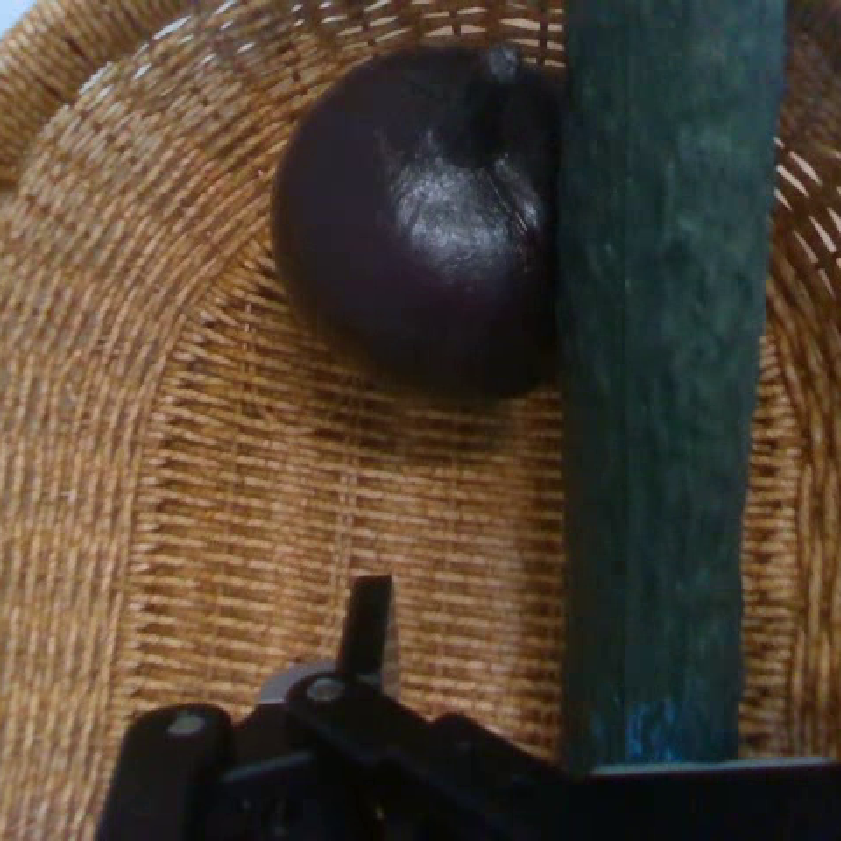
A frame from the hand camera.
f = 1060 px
Would you say the dark purple round fruit is wider than 130 millimeters? Yes or no?
Answer:
No
camera to the basket distance pls
Answer in mm.
Answer:
Roughly 268 millimeters from the viewpoint.
What's the camera's distance to the long dark green cucumber (mm)?
Answer:
Looks like 186 millimeters.
